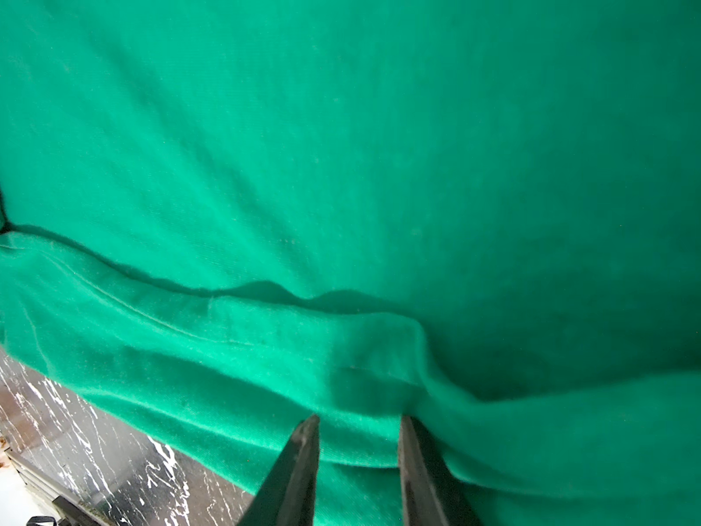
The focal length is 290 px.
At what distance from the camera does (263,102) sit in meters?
0.082

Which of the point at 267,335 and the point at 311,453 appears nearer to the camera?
the point at 311,453

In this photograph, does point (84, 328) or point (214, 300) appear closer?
point (214, 300)

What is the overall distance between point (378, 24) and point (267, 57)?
0.030 meters

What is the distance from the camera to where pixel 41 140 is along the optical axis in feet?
0.435

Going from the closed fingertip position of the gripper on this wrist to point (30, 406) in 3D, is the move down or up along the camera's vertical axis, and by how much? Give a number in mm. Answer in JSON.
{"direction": "down", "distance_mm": 98}

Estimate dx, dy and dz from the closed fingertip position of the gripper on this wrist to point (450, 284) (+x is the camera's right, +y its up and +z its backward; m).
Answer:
(0.025, 0.046, 0.011)

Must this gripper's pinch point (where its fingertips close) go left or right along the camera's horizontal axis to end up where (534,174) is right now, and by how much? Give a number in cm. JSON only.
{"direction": "right", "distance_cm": 3.7}

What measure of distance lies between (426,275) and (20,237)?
0.740 feet

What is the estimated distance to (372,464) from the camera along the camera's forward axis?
0.360 feet

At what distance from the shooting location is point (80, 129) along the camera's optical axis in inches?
4.68

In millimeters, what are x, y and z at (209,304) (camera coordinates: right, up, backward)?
(-56, -16, -120)

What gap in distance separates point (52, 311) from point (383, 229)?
230mm

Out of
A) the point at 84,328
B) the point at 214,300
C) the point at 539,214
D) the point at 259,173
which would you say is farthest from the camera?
the point at 84,328

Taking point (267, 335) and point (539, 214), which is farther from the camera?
point (267, 335)

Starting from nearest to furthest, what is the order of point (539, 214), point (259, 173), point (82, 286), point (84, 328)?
point (539, 214)
point (259, 173)
point (82, 286)
point (84, 328)

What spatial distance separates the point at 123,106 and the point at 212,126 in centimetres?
3.9

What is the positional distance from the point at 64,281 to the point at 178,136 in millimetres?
130

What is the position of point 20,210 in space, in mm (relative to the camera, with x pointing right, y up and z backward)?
(-179, 27, -166)

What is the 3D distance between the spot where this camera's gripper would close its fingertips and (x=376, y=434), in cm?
1.4

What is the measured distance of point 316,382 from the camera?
0.109 metres

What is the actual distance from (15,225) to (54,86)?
10.9 cm

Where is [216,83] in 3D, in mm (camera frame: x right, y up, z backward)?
(-38, 48, -86)

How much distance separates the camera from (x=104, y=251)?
145mm

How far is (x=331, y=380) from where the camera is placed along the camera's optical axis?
0.106m

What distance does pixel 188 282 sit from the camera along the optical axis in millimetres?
126

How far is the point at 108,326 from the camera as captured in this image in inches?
6.41
